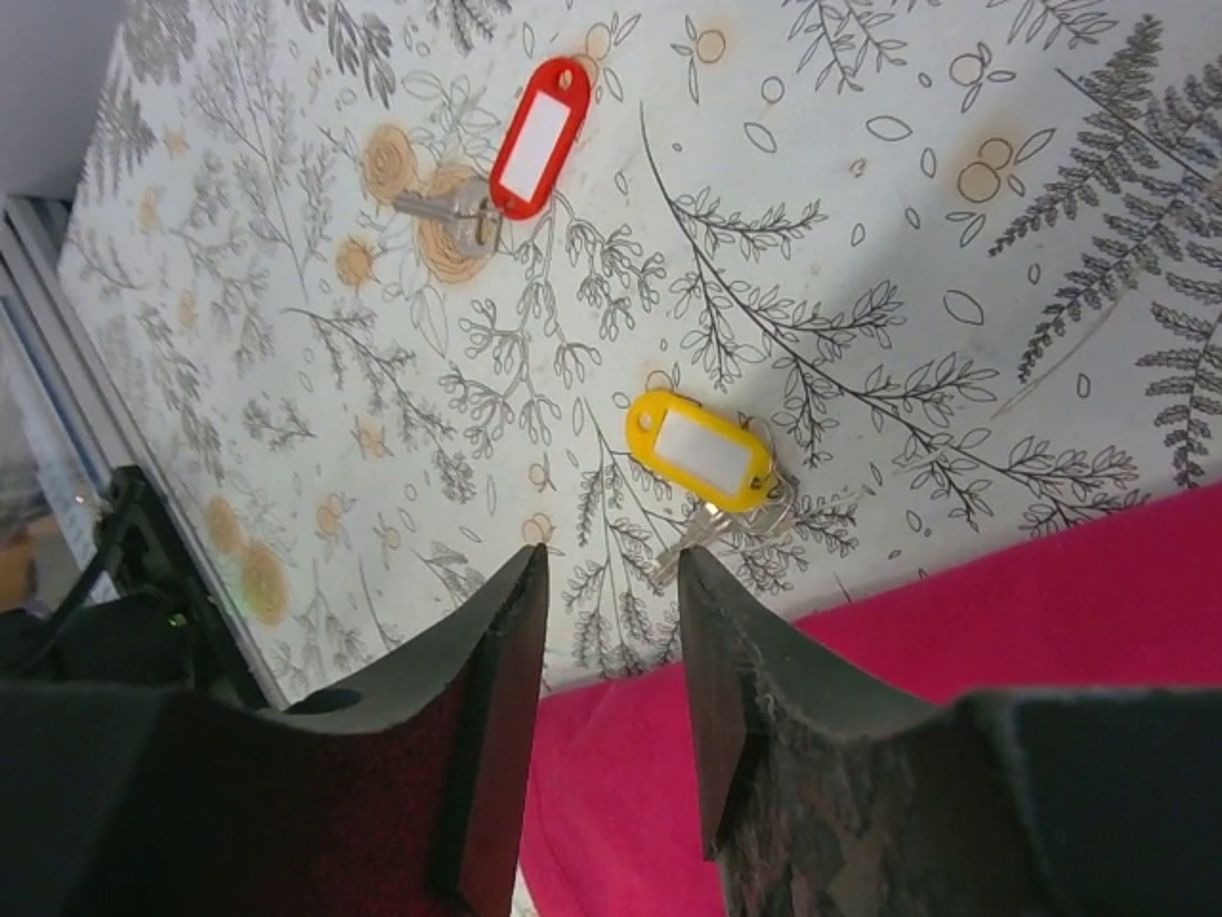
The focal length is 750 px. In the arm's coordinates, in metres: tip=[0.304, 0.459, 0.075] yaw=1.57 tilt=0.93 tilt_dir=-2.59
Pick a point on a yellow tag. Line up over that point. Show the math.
Yellow tag: at (697, 449)
Going straight down, the gripper lands at: (745, 515)
Offset right in the picture ≈ -0.015 m
Offset up in the picture ≈ 0.017 m
Picture right, in the arm's axes = (cos(yaw), sin(yaw)) = (cos(1.57), sin(1.57)) = (0.001, 1.000)
Picture up, in the arm's axes = (-sin(yaw), cos(yaw)) = (-1.000, 0.001)
Move = offset right × picture right + offset up × picture up = -0.015 × (0.001, 1.000) + 0.017 × (-1.000, 0.001) = (-0.017, -0.015) m
Target = tip + move = (0.304, 0.459) + (-0.017, -0.015) = (0.287, 0.444) m
Distance to move = √((-0.017)² + (-0.015)²) = 0.023 m
Lined up already (within 0.02 m)? 0.023 ≥ 0.02, so no
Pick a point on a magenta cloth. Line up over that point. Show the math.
Magenta cloth: at (1104, 602)
Going straight down, the gripper lands at: (745, 515)
Offset right in the picture ≈ 0.082 m
Offset up in the picture ≈ -0.009 m
Picture right, in the arm's axes = (cos(yaw), sin(yaw)) = (cos(1.57), sin(1.57)) = (0.001, 1.000)
Picture up, in the arm's axes = (-sin(yaw), cos(yaw)) = (-1.000, 0.001)
Move = offset right × picture right + offset up × picture up = 0.082 × (0.001, 1.000) + (-0.009) × (-1.000, 0.001) = (0.009, 0.082) m
Target = tip + move = (0.304, 0.459) + (0.009, 0.082) = (0.313, 0.541) m
Distance to move = √(0.009² + 0.082²) = 0.082 m
Lined up already (within 0.02 m)? 0.082 ≥ 0.02, so no
